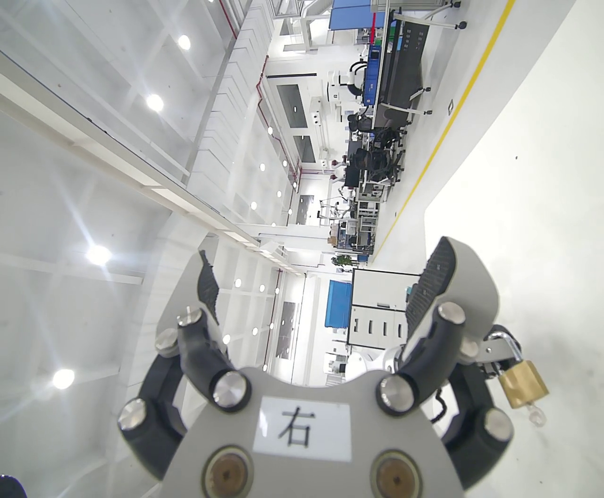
What's the z-distance of the spot at pixel 239,267 from the camera?
A. 3.5 m
B. 5.5 m
B. 5.5 m
Report the depth value at the spot at pixel 261,161.
A. 3.1 m
B. 11.9 m
C. 23.4 m
D. 6.0 m
D. 6.0 m
Say the depth of the spot at pixel 359,95.
A. 1.6 m
B. 16.9 m
C. 3.5 m
D. 7.7 m
C. 3.5 m
Between the spot at pixel 557,151 and the spot at pixel 119,393, what's closest to the camera?
A. the spot at pixel 557,151
B. the spot at pixel 119,393
A. the spot at pixel 557,151
Tell me the distance from the viewpoint to the spot at pixel 307,164.
A. 10.3 m
B. 7.0 m
B. 7.0 m
Estimate the distance from the camera to the spot at pixel 362,326.
A. 2.1 m
B. 4.2 m
C. 8.3 m
A. 2.1 m
